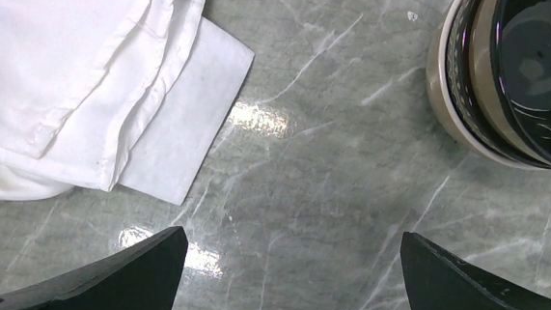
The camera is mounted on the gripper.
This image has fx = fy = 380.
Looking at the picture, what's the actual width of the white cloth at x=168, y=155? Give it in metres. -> 0.035 meters
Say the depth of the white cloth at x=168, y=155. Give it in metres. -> 0.229 meters
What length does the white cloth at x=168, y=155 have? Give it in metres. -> 0.108 meters
